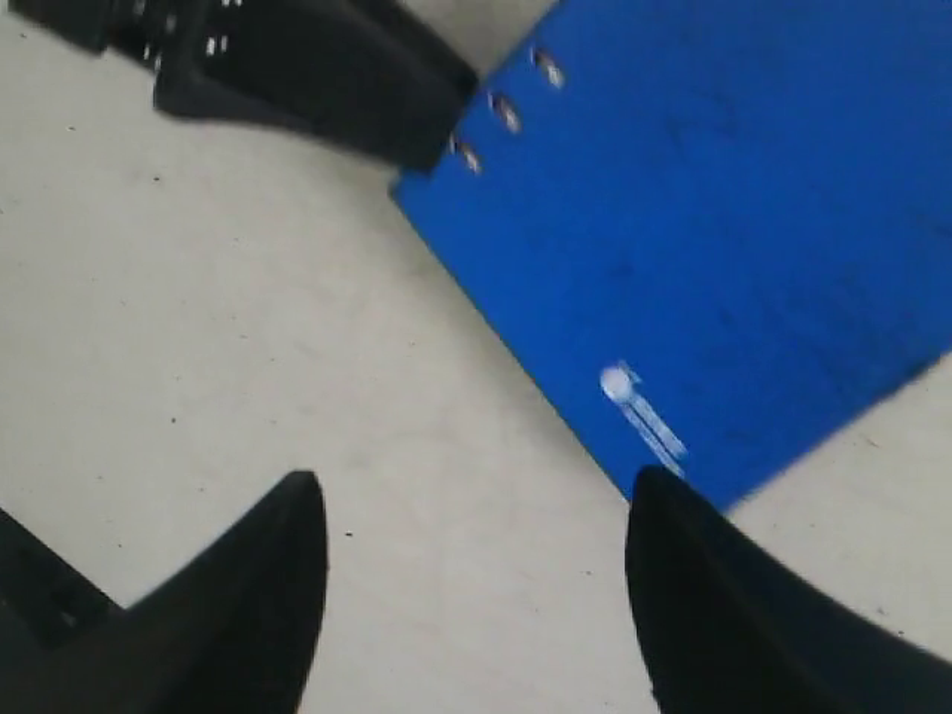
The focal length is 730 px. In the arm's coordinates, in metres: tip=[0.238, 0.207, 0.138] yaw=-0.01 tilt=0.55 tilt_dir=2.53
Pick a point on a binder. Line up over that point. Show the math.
Binder: pixel (689, 200)
Where the gripper would land: (622, 437)
Error right in the picture ≈ 0.017 m
Error up in the picture ≈ 0.063 m
Picture right, in the arm's axes = (cos(yaw), sin(yaw)) = (cos(-0.01), sin(-0.01)) = (1.000, -0.010)
Picture up, in the arm's axes = (-sin(yaw), cos(yaw)) = (0.010, 1.000)
Move = error right × picture right + error up × picture up = 0.017 × (1.000, -0.010) + 0.063 × (0.010, 1.000) = (0.018, 0.063) m
Goal = tip + move = (0.238, 0.207) + (0.018, 0.063) = (0.256, 0.270) m
Length of the move = √(0.018² + 0.063²) = 0.066 m
Lined up already (within 0.02 m)? 0.066 ≥ 0.02, so no
